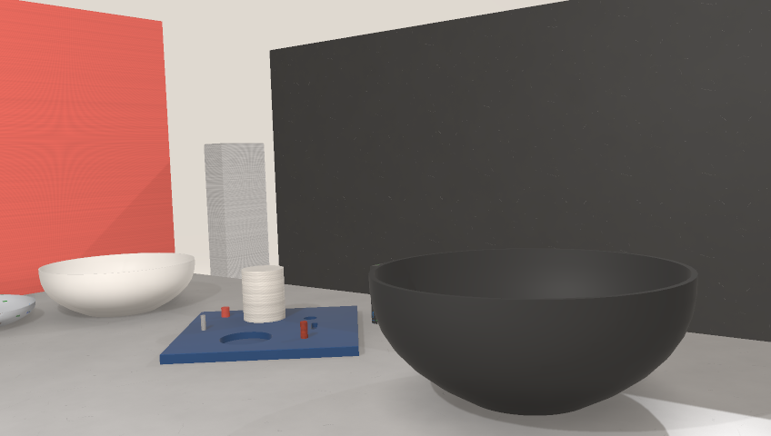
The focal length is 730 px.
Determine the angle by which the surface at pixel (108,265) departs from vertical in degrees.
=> 11°.
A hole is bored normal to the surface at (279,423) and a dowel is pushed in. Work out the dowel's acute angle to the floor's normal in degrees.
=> 0°.
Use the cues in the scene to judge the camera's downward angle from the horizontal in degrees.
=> 5°.
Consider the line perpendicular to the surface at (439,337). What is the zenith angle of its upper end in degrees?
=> 75°.
